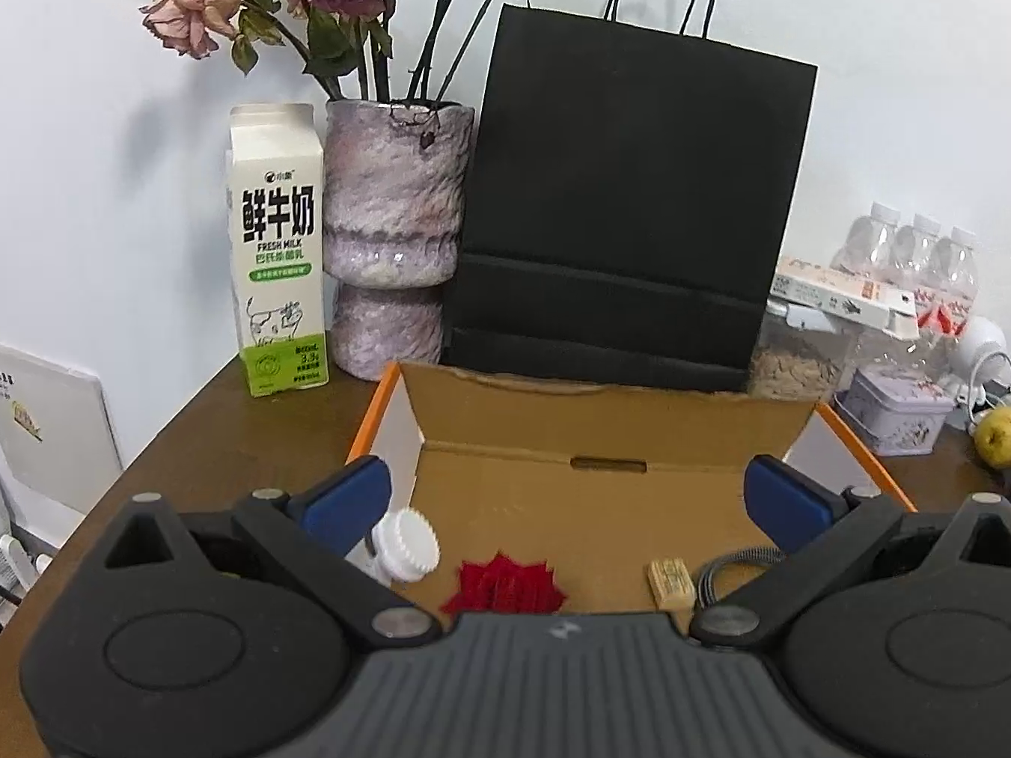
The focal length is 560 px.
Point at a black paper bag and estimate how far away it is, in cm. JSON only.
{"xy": [634, 166], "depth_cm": 41.2}
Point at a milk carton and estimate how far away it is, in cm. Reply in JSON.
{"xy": [276, 162], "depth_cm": 35.8}
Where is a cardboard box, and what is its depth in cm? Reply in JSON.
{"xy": [592, 480], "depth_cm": 39.3}
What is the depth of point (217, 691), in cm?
4.0
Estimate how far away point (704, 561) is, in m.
0.327
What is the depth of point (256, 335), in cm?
39.6
